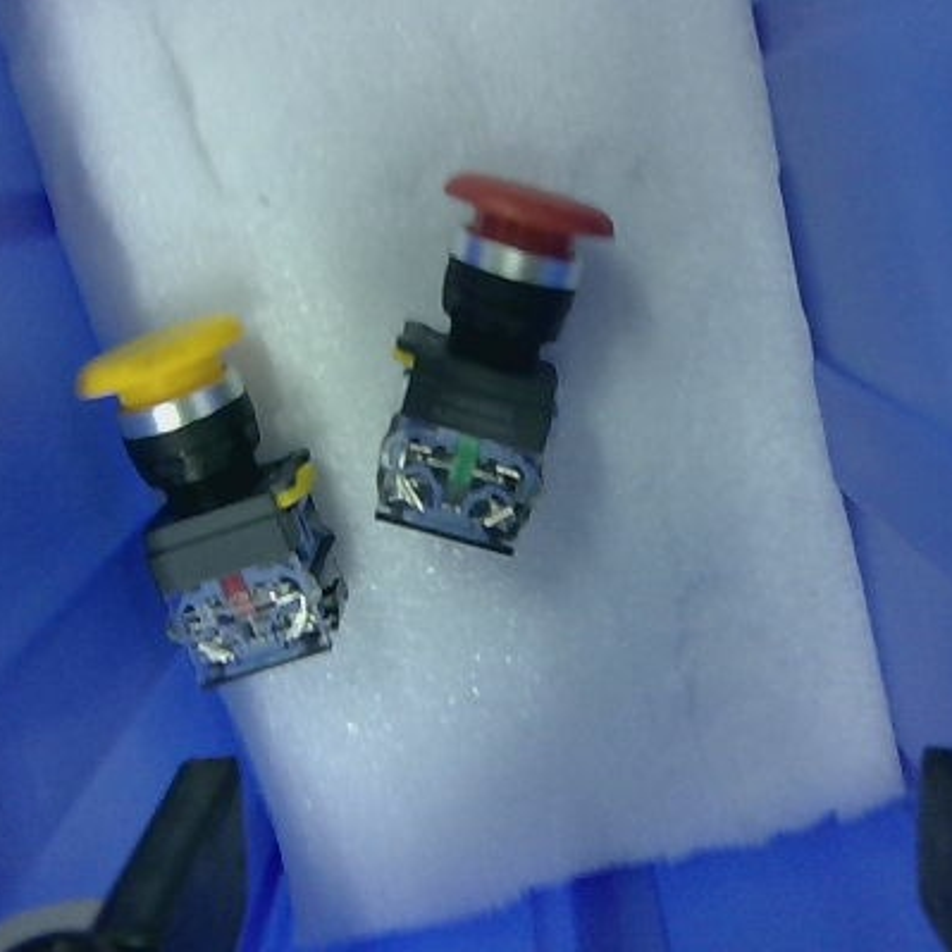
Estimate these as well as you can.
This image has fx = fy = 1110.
Q1. Give me the direct distance from the red button @ (540, 223) to the yellow button @ (163, 366). [mm]
A1. 85

